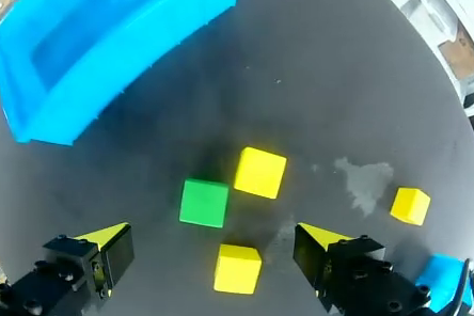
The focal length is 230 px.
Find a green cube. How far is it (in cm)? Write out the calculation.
Position in the image: (205, 204)
Edges: (181, 199), (227, 207)
Size in pixels = √((227 - 181)² + (207 - 199)²) = 47 px
Real size ≈ 3.1 cm
Depth = focal length · real size / size in pixels = 230 · 3.1 / 47 = 15.2 cm
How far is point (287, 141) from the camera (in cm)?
18.0
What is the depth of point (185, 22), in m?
0.166
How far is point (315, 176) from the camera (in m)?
0.176
